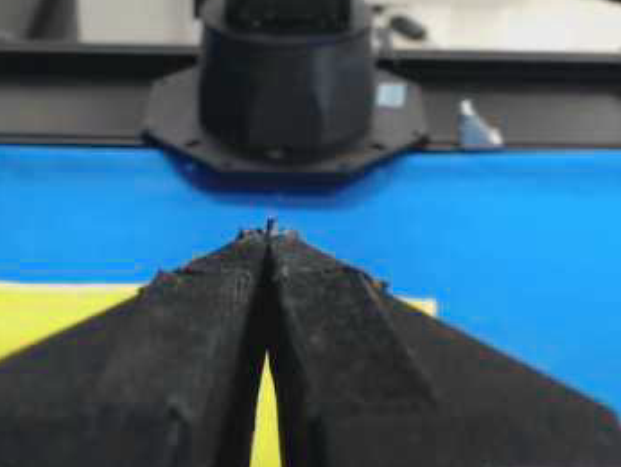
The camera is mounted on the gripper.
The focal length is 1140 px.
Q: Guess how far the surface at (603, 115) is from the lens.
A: 908 millimetres
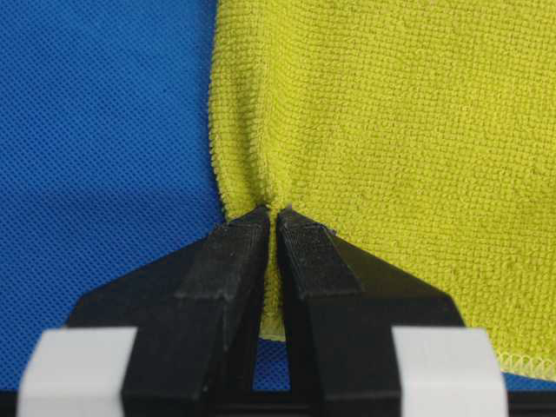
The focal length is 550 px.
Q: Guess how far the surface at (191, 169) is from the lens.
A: 155 millimetres
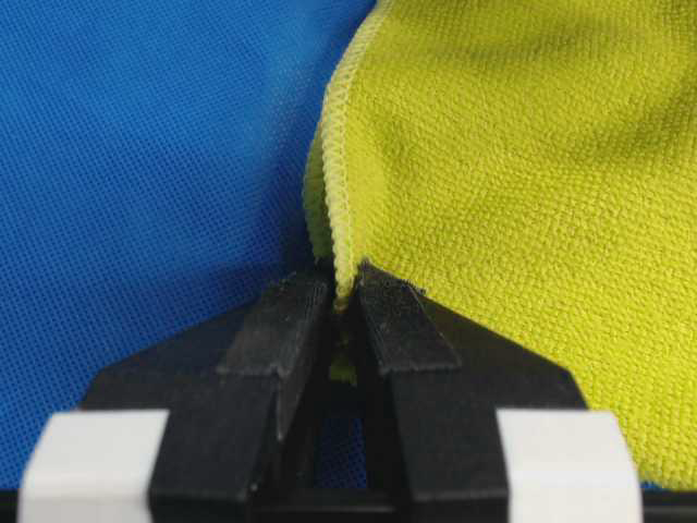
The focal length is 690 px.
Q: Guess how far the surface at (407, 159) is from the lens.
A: 174 millimetres
